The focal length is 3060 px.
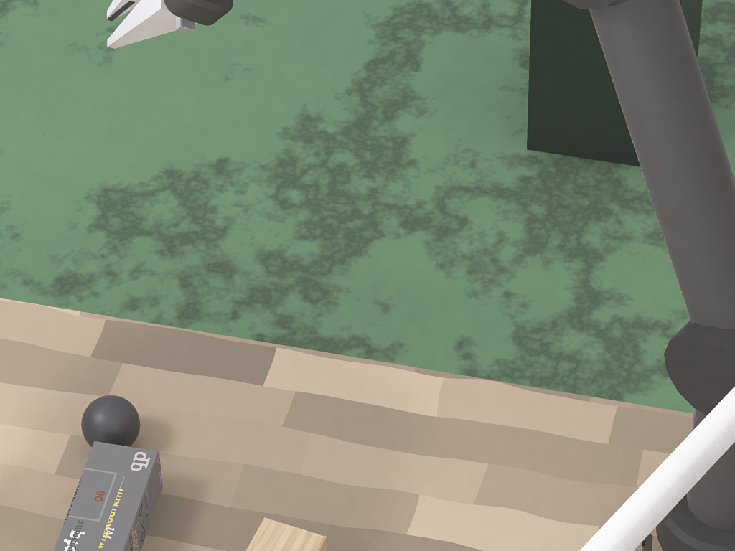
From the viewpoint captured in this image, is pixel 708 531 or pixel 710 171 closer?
pixel 710 171

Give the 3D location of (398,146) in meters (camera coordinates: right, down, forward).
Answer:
(0.034, -0.142, 3.369)

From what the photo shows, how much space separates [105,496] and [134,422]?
2.95 inches

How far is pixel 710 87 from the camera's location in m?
3.43

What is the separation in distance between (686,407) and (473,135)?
45.7 cm

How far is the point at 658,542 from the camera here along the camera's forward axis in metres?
2.01

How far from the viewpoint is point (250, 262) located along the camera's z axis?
10.654 feet

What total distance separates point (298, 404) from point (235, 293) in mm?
1117

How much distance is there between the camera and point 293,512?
2.04m

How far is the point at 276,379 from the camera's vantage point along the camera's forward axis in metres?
2.12

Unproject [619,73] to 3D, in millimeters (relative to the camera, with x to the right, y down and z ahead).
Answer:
(146, -117, 1773)

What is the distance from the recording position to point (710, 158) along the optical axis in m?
1.80

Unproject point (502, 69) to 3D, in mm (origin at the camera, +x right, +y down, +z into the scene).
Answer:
(153, -232, 3455)

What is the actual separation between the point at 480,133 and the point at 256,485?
1.38m

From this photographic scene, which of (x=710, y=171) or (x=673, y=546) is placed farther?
(x=673, y=546)

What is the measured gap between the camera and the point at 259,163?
3.35 m

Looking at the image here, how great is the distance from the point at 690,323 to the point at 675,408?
4.039ft

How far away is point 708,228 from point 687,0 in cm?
144.4

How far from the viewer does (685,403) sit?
3097mm

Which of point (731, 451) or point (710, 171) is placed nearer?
point (710, 171)

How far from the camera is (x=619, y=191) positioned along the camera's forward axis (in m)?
3.31
